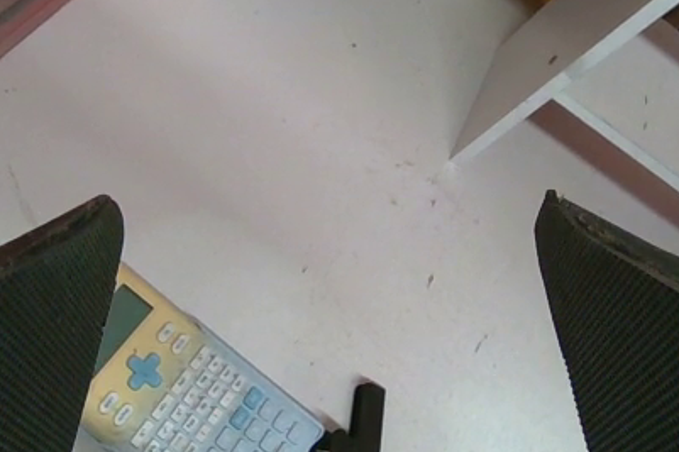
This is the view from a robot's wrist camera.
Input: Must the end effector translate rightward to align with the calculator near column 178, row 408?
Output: No
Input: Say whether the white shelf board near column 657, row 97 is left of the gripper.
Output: No
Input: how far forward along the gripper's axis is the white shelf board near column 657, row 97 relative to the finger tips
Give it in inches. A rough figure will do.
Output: 10 in
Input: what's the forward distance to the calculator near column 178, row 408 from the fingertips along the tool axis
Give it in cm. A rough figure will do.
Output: 3 cm
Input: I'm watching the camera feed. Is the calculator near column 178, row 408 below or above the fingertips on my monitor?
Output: Below
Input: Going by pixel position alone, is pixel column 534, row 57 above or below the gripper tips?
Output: Above
